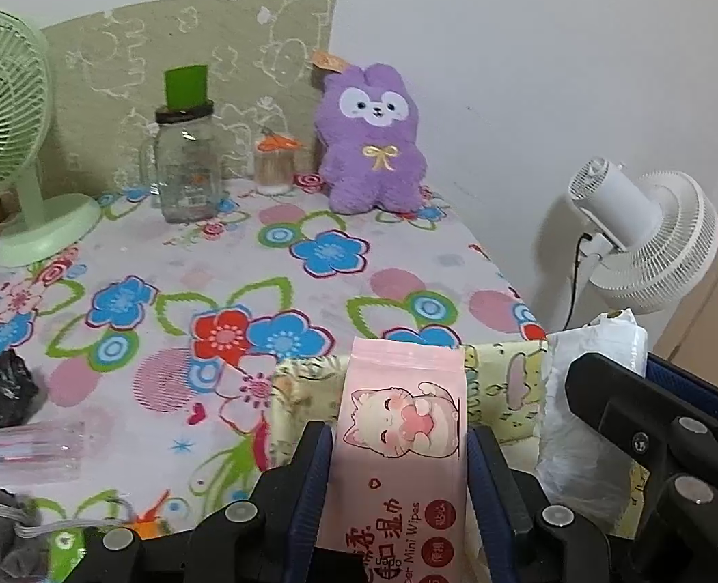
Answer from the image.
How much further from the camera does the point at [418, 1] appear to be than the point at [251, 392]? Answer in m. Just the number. 0.212
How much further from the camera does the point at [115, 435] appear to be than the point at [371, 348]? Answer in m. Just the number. 0.104
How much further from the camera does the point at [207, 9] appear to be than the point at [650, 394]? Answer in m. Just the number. 0.375
